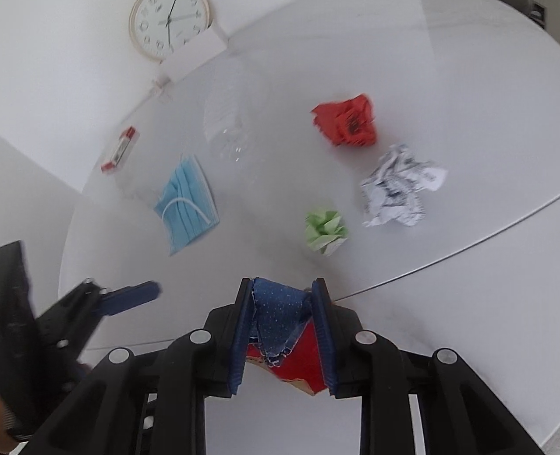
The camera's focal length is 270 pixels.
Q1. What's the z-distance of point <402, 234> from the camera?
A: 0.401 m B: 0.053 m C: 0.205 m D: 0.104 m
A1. C

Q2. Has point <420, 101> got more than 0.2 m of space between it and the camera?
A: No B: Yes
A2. B

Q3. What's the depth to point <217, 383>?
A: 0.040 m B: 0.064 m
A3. B

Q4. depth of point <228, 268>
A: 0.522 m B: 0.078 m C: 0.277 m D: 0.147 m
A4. C

